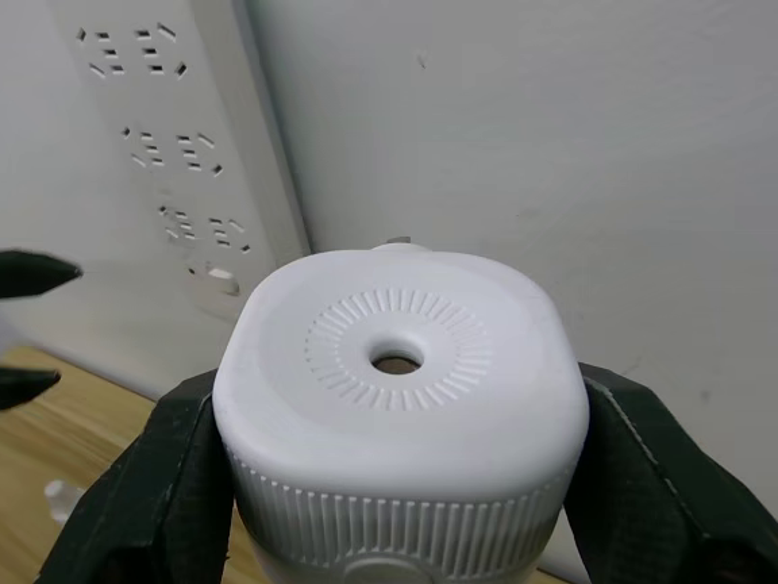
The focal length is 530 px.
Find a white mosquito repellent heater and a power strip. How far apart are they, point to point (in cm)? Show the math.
White mosquito repellent heater: pixel (401, 406), depth ≈ 7.4 cm
Power strip: pixel (170, 68), depth ≈ 21.4 cm
Gap in the image plane ≈ 14.1 cm
Depth gap = 21.4 - 7.4 = 14.0 cm
Total distance = sqrt(gap in the image plane^2 + depth gap^2) = sqrt(14.1^2 + 14.0^2) = 19.9 cm
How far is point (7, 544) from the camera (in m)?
0.418
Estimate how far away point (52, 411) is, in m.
0.530
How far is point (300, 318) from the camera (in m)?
0.090
